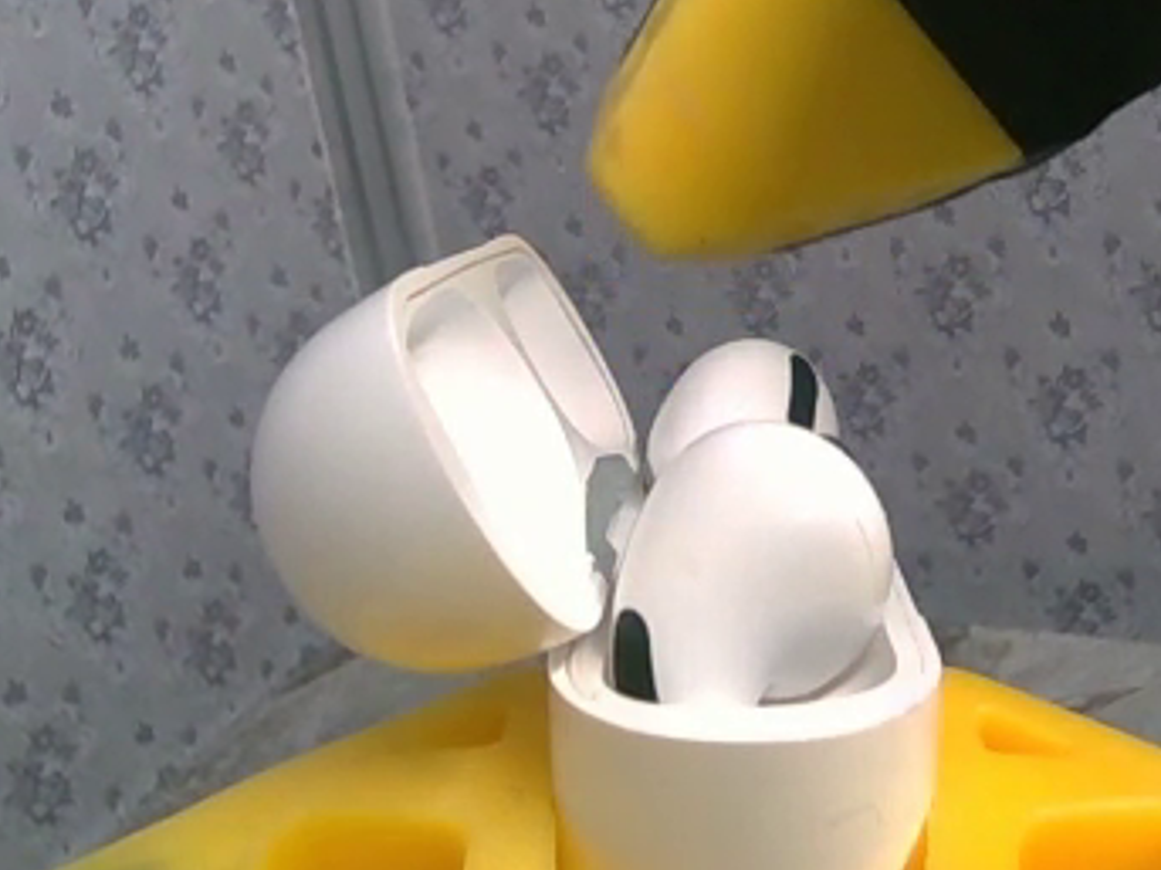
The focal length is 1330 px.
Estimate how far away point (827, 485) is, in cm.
7.1
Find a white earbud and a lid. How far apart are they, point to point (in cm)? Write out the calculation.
White earbud: at (756, 573), depth ≈ 6.9 cm
Lid: at (448, 455), depth ≈ 6.4 cm
Gap in the image plane ≈ 1.6 cm
Depth gap = 6.9 − 6.4 = 0.5 cm
Total distance = √(gap in the image plane² + depth gap²) = √(1.6² + 0.5²) = 1.7 cm
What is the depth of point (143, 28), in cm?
70.8
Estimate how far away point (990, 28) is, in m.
0.19
